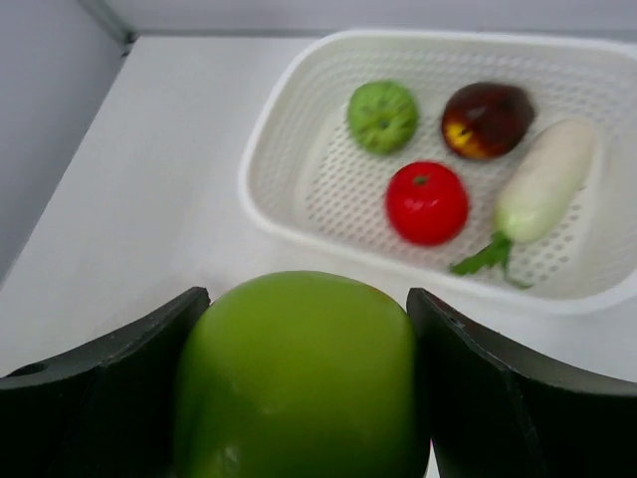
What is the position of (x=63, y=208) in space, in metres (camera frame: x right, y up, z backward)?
(-0.381, 0.050, -0.577)

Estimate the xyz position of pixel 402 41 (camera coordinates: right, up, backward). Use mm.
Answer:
(85, 203, -391)

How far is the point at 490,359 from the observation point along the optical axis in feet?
0.267

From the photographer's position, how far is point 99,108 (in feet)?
2.155

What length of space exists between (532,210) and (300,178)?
0.808 feet

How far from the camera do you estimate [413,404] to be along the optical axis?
102mm

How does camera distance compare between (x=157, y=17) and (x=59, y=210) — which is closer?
(x=59, y=210)

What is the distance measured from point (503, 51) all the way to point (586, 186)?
0.149 metres

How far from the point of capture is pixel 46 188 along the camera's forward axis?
62.7 cm

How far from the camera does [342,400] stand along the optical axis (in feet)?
0.296

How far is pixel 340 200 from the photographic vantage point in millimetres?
438

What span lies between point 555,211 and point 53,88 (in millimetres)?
739

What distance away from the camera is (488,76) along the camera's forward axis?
386 millimetres

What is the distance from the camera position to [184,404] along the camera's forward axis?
3.79 inches

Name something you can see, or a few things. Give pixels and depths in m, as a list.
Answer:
- maroon fruit (488, 119): 0.346 m
- green fruit (304, 378): 0.091 m
- red ball (427, 202): 0.336 m
- white basket (270, 199): 0.412 m
- green ball (383, 117): 0.387 m

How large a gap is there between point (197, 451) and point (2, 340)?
59.5 cm
